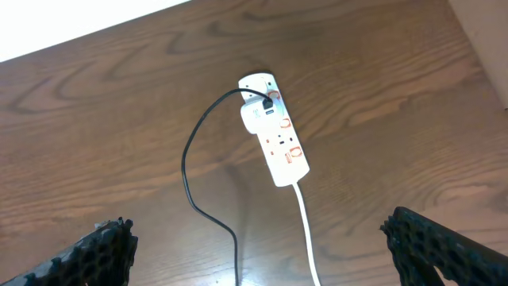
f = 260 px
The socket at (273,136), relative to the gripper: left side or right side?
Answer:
Right
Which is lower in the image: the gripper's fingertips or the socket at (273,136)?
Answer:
The gripper's fingertips
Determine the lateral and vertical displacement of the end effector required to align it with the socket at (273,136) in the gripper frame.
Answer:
3.6 cm right, 10.7 cm down
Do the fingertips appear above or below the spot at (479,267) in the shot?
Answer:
Above
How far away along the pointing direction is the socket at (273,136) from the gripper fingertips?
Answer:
34.3 cm
